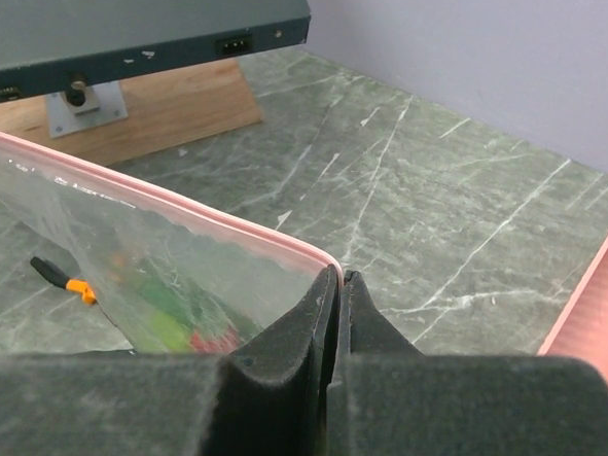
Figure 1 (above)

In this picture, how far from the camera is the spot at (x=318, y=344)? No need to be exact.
86 millimetres
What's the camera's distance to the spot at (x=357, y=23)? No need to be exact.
634 millimetres
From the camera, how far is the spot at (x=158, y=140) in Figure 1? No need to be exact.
626 millimetres
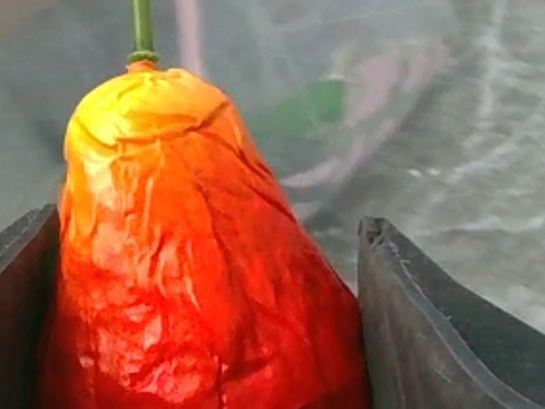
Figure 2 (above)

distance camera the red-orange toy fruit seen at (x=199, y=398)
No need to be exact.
113 millimetres
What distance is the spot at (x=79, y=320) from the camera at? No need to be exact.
121 millimetres
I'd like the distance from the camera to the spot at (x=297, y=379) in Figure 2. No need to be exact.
118 millimetres
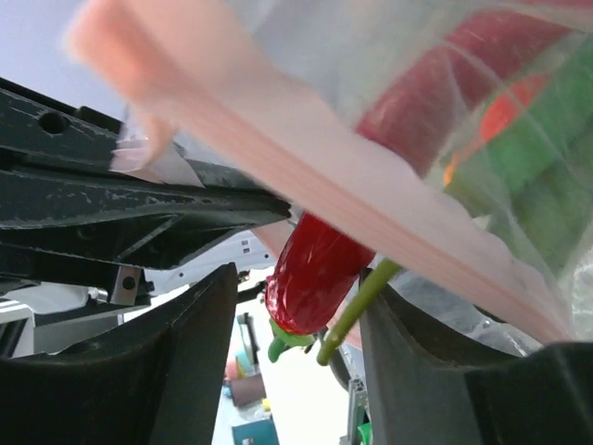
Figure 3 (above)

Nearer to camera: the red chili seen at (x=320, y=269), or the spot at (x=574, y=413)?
the spot at (x=574, y=413)
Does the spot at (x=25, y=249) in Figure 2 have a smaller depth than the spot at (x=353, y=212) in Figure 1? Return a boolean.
true
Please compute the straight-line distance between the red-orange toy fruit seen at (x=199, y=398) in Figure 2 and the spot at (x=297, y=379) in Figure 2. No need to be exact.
14 millimetres
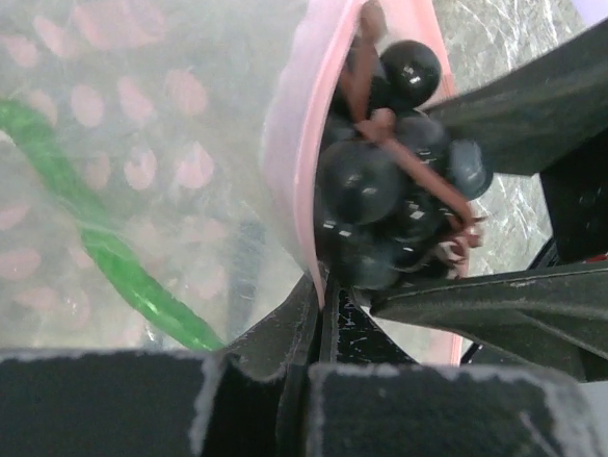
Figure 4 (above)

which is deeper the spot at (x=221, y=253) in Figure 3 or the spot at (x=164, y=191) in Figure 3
the spot at (x=221, y=253) in Figure 3
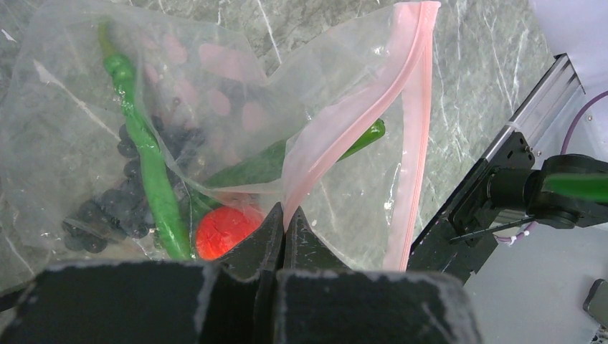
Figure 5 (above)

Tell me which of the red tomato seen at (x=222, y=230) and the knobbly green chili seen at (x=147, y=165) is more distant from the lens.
the knobbly green chili
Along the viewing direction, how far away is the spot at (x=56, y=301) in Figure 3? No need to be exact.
428 millimetres
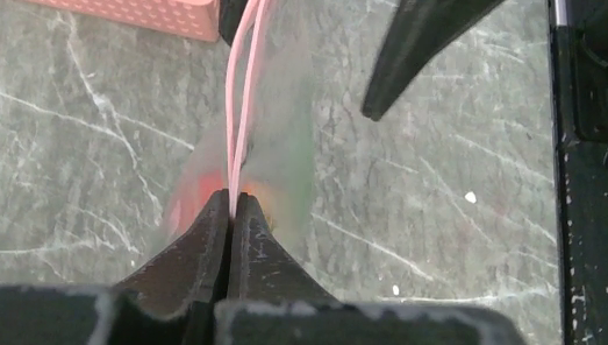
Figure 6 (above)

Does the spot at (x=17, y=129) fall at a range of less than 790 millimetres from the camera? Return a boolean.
true
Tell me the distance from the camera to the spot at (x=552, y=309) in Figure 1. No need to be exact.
458 millimetres
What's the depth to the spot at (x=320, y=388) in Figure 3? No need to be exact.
2523 millimetres
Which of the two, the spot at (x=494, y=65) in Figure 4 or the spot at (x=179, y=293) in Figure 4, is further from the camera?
the spot at (x=494, y=65) in Figure 4
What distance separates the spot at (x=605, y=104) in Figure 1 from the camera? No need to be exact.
495 millimetres
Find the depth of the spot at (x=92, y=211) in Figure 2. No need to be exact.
127 millimetres
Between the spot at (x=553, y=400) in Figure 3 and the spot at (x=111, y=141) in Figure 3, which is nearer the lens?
the spot at (x=553, y=400) in Figure 3
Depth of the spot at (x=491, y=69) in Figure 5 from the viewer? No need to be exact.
479 millimetres
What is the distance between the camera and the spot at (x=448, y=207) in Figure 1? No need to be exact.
541 millimetres
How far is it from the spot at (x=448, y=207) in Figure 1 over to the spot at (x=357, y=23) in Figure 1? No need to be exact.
303 millimetres
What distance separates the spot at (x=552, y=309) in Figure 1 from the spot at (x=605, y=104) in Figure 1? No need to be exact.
258 millimetres
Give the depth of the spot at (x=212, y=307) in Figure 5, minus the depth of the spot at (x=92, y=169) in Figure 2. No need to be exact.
-94 millimetres
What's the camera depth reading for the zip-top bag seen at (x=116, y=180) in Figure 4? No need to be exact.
364 millimetres
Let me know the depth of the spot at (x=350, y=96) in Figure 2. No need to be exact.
488 millimetres
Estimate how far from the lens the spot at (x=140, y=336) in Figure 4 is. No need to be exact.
360 millimetres
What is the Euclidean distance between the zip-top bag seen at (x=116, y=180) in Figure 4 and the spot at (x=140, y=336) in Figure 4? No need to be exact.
123 millimetres
